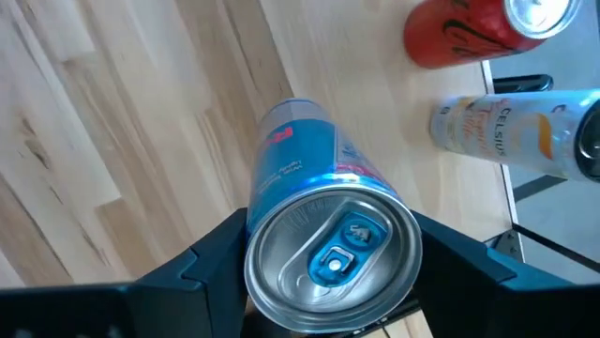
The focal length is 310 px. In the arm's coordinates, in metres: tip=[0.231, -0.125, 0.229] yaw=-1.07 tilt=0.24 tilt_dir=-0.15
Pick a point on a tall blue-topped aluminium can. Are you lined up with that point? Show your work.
Tall blue-topped aluminium can: at (332, 266)
Where the gripper would land: (335, 221)
Gap right in the image: about -0.007 m
Gap up in the image: about -0.003 m
Image right, in the arm's axes = (cos(yaw), sin(yaw)) = (cos(-1.07), sin(-1.07)) = (0.480, -0.877)
Image up, in the arm's axes = (-sin(yaw), cos(yaw)) = (0.877, 0.480)
Move = gap right * image right + gap up * image up = -0.007 * (0.480, -0.877) + (-0.003) * (0.877, 0.480) = (-0.006, 0.005) m
Target = tip + move = (0.231, -0.125) + (-0.006, 0.005) = (0.225, -0.120) m
Distance to move = sqrt((-0.006)^2 + 0.005^2) = 0.008 m
Lined up (within 0.02 m)? 0.008 < 0.02, so yes
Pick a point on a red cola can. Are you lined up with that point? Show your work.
Red cola can: at (459, 31)
Where the gripper would land: (335, 221)
Gap right in the image: about 0.120 m
Gap up in the image: about 0.099 m
Image right, in the arm's axes = (cos(yaw), sin(yaw)) = (cos(-1.07), sin(-1.07)) = (0.480, -0.877)
Image up, in the arm's axes = (-sin(yaw), cos(yaw)) = (0.877, 0.480)
Move = gap right * image right + gap up * image up = 0.120 * (0.480, -0.877) + 0.099 * (0.877, 0.480) = (0.144, -0.058) m
Target = tip + move = (0.231, -0.125) + (0.144, -0.058) = (0.375, -0.183) m
Distance to move = sqrt(0.144^2 + (-0.058)^2) = 0.155 m
Lined up (within 0.02 m)? 0.155 >= 0.02, so no
